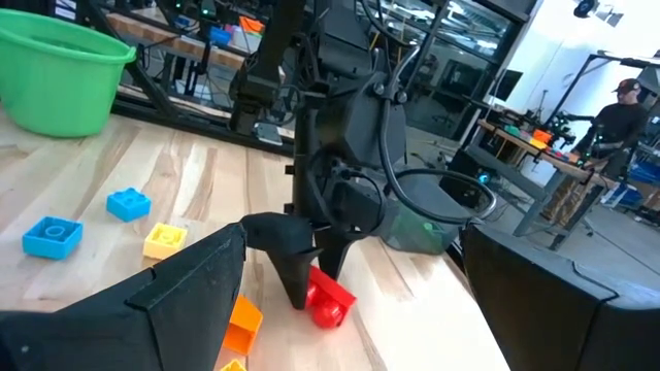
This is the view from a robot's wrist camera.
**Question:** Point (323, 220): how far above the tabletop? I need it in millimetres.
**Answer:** about 98 mm

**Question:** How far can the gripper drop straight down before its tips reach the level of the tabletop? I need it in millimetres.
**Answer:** about 208 mm

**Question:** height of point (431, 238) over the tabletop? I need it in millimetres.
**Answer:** about 32 mm

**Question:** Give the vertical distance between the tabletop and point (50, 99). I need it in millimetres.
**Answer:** about 65 mm

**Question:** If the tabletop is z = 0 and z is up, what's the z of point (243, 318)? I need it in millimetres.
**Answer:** about 31 mm

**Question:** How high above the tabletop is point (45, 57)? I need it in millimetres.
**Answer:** about 116 mm

